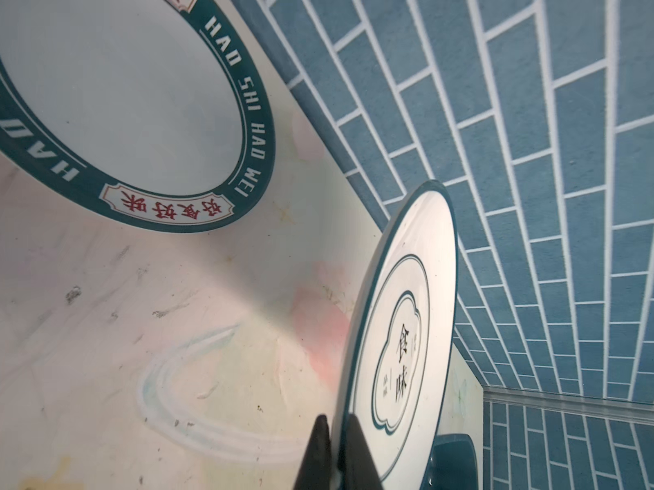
1. Q: distance between the surface at (166, 353) and the surface at (631, 311)? (Unit: cm) Tell me briefly.
About 61.3 centimetres, straight-line.
2. Q: distance between the surface at (637, 95) and the surface at (610, 203)? (Unit: cm) Tell me briefly.
About 11.3 centimetres, straight-line.
3. Q: distance between the surface at (105, 187) and the surface at (72, 315)? (Unit: cm) Tell me briefly.
About 6.7 centimetres, straight-line.
4. Would the surface at (72, 315) be more than 20 centimetres from the camera in this shot? Yes or no?
no
